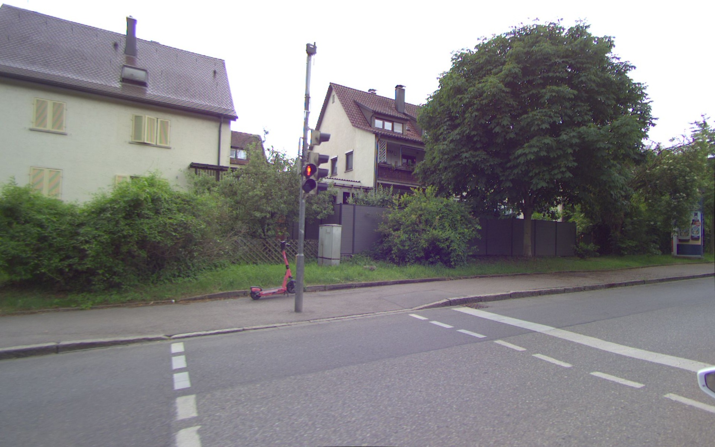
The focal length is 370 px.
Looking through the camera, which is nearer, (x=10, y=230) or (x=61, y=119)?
(x=10, y=230)

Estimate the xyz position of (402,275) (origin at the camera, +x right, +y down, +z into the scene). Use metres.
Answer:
(1.25, 1.39, 10.80)

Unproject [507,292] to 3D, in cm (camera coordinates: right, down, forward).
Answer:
(373, 161, 930)

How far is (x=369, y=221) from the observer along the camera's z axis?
14.6 m

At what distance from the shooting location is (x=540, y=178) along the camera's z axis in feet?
42.5

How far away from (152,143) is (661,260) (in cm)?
2616

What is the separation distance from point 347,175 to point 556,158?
1482 cm

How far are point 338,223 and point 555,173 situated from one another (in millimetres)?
7678

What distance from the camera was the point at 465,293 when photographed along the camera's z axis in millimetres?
8639

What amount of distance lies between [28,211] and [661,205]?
2629 centimetres

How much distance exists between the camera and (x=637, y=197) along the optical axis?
2253 cm

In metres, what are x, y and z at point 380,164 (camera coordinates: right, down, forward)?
(1.24, -3.71, 22.98)

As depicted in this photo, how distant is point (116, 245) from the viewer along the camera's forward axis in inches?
303

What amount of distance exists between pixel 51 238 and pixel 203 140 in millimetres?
12947

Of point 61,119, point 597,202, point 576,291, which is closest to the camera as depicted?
point 576,291

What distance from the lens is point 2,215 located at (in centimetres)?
717

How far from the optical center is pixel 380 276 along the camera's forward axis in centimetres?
1043

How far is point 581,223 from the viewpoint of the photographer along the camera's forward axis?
2078 centimetres

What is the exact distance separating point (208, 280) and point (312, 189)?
349 cm

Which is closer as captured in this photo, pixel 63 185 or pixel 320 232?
pixel 320 232

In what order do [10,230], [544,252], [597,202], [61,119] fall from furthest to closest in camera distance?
[544,252] → [597,202] → [61,119] → [10,230]

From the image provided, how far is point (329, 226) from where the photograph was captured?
1211 cm

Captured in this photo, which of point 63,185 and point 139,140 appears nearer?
point 63,185
